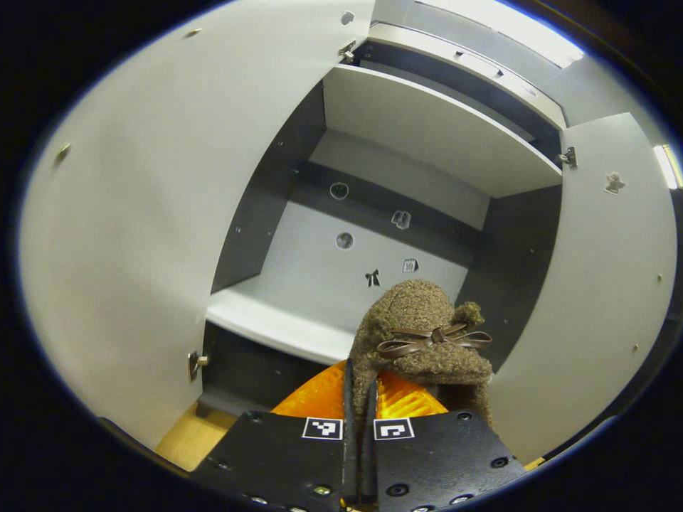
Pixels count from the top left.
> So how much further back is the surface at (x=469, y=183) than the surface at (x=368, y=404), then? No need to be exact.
About 41 centimeters.
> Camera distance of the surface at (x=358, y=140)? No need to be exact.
Looks like 48 centimeters.
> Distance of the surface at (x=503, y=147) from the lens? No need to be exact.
About 29 centimeters.
